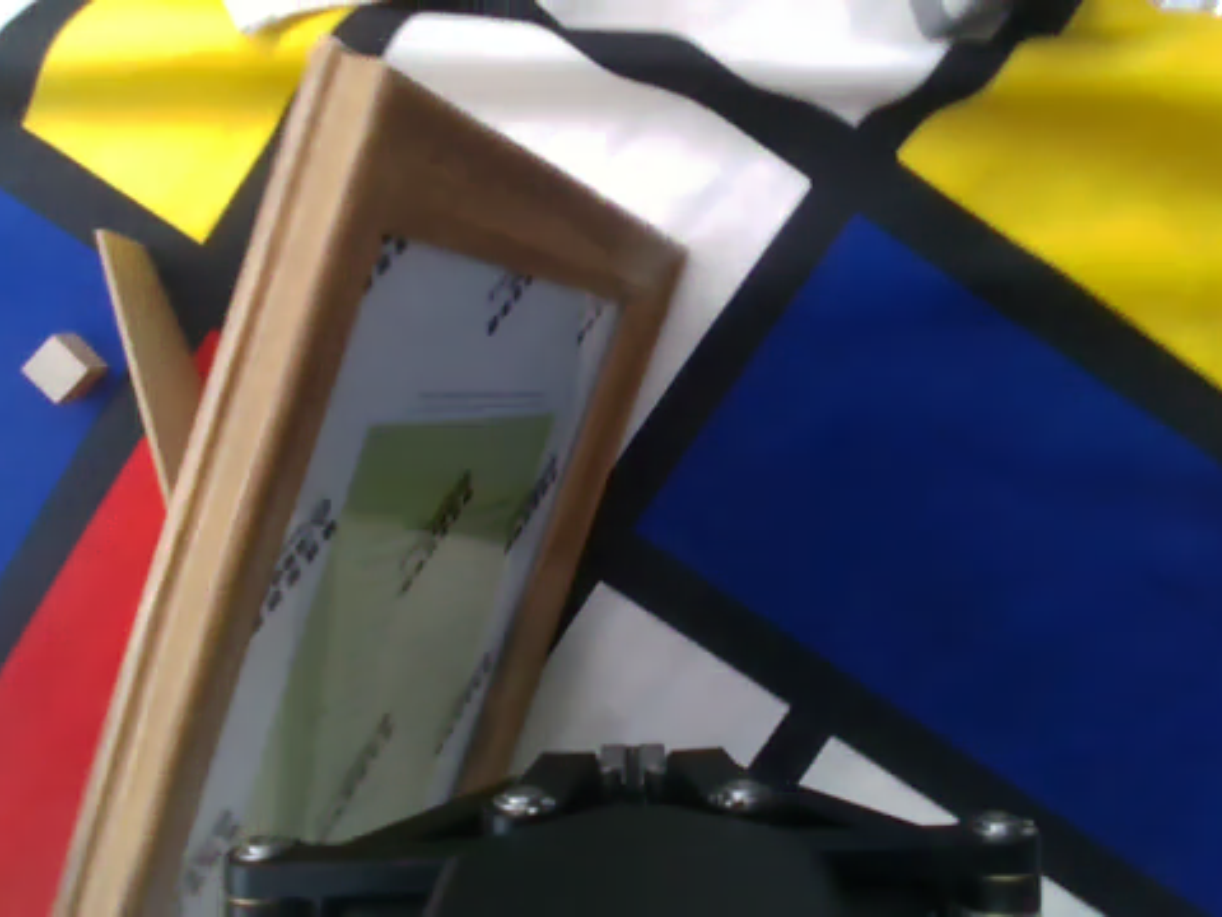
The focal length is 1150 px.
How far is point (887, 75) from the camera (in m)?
0.44
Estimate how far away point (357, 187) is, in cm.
21.2
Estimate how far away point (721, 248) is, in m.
0.46
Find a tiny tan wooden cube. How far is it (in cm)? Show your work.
Position in the image: (67, 368)
Endpoints: (42, 390), (88, 344)
Size in the image = sqrt((88 - 42)^2 + (390 - 344)^2) = 65 px
Real size: about 2.5 cm
Distance from the camera = focal length * real size / size in the image = 1150 * 2.5 / 65 = 44.2 cm
